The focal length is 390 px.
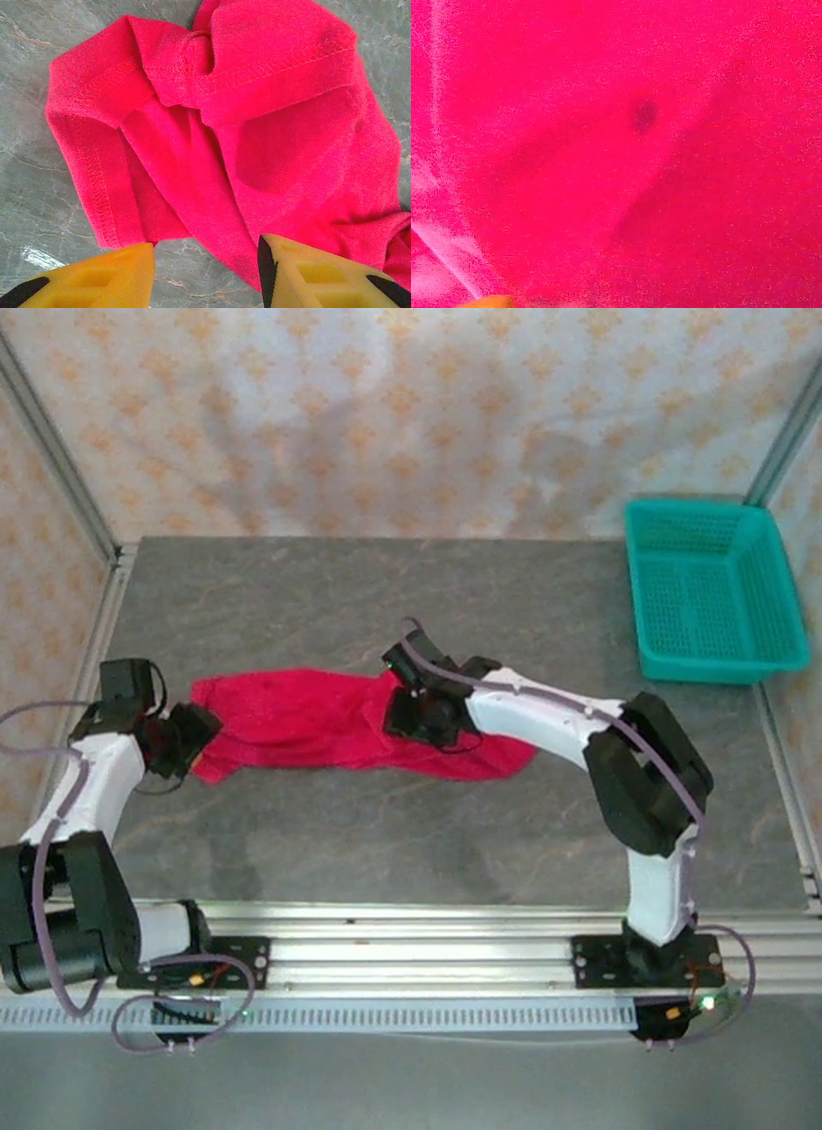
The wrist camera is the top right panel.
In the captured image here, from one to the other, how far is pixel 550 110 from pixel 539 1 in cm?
2.9

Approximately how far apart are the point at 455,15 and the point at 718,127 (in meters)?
0.076

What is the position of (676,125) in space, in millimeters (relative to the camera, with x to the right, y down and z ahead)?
(15, -7, 101)

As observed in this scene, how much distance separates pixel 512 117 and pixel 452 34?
1.12 inches

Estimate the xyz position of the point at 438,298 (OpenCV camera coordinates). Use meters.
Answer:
(-0.071, 0.058, 0.148)

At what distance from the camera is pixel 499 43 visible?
10.5 centimetres

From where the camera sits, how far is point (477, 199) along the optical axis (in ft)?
0.338

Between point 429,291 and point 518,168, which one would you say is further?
point 429,291

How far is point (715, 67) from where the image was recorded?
0.100 metres

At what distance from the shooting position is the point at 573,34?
0.105 m

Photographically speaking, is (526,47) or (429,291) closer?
(526,47)

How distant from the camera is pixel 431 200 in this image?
11.9 centimetres

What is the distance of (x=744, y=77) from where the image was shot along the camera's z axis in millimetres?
99

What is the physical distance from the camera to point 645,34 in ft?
0.337

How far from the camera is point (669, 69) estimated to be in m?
0.102

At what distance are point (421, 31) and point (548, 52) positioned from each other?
0.043m

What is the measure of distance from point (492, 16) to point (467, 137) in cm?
3.3

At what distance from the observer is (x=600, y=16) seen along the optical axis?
104 mm

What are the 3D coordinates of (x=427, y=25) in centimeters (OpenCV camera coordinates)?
(-5.7, -3.9, 11.3)

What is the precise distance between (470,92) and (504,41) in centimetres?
1.7
